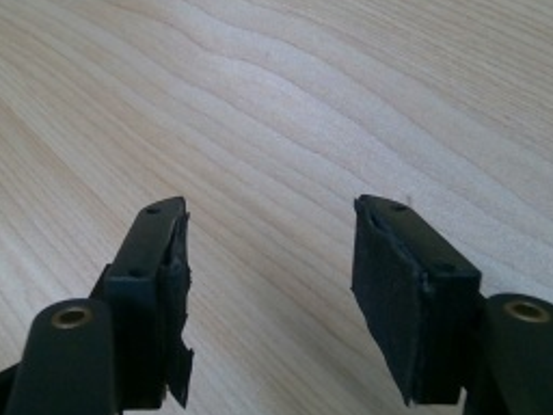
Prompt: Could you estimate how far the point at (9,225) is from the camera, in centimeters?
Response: 16.4cm

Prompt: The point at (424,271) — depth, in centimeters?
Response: 7.3cm

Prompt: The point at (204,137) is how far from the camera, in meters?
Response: 0.169m

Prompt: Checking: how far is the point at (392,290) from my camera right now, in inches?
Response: 3.2in

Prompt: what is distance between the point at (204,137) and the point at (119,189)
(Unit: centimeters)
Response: 3.6cm

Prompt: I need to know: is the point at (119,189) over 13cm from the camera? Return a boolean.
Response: true

